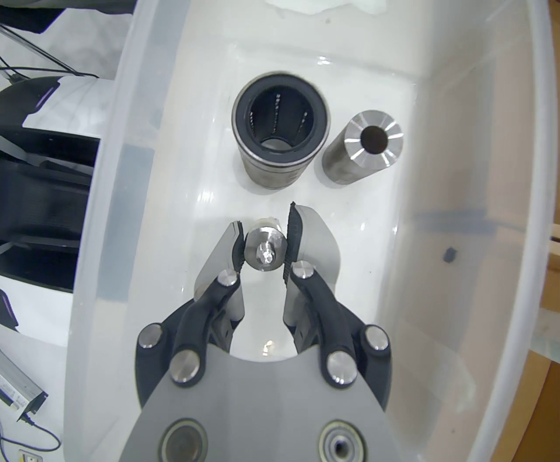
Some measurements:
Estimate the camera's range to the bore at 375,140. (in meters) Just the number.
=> 0.131
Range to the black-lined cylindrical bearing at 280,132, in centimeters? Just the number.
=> 15.5
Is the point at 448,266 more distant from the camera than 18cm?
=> Nope
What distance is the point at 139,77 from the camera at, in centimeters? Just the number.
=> 8.1
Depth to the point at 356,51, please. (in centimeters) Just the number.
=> 16.5
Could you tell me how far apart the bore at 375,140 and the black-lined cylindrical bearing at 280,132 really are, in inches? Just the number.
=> 2.6
